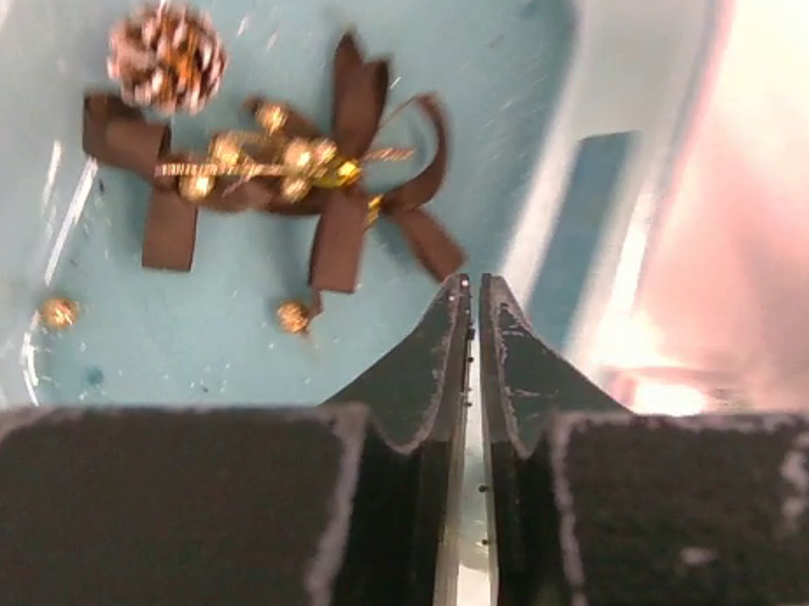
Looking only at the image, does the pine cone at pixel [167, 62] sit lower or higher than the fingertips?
higher
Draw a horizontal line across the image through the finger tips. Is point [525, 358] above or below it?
below
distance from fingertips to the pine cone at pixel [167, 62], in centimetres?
19.2cm
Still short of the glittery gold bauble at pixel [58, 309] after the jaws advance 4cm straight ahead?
yep
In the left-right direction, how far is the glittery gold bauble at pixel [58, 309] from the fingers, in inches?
left by 7.1in
